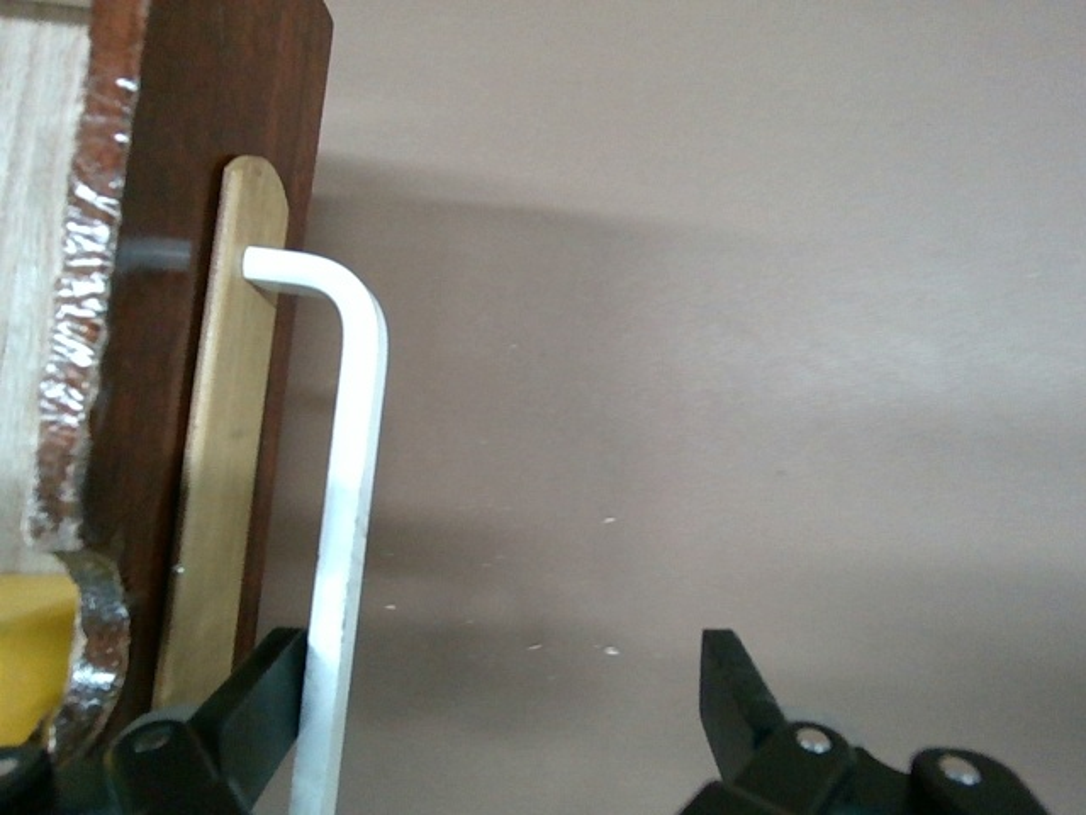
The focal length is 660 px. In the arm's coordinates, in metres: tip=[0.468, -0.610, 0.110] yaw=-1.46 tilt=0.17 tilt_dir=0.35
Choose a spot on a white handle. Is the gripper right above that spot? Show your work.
White handle: at (348, 510)
Where the gripper would land: (536, 580)
Offset right in the picture ≈ -0.030 m
Offset up in the picture ≈ 0.041 m
Picture right, in the arm's axes = (cos(yaw), sin(yaw)) = (cos(-1.46), sin(-1.46)) = (0.111, -0.994)
Picture up, in the arm's axes = (-sin(yaw), cos(yaw)) = (0.994, 0.111)
Move = offset right × picture right + offset up × picture up = -0.030 × (0.111, -0.994) + 0.041 × (0.994, 0.111) = (0.037, 0.034) m
Target = tip + move = (0.468, -0.610) + (0.037, 0.034) = (0.505, -0.576) m
Length of the move = √(0.037² + 0.034²) = 0.050 m
Lined up (within 0.02 m)? 0.050 ≥ 0.02, so no
